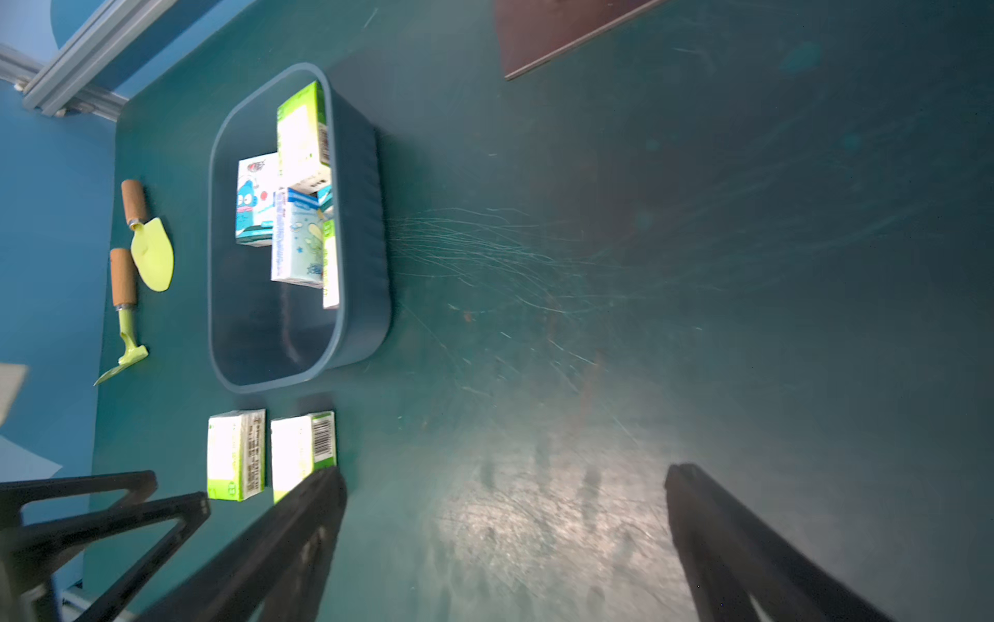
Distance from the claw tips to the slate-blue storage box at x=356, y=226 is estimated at 0.229 meters.
